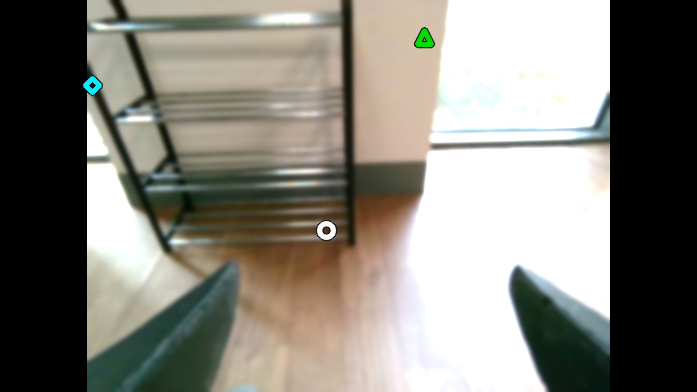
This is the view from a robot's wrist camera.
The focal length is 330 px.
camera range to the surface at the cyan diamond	61 cm.
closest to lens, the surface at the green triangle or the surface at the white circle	The surface at the green triangle.
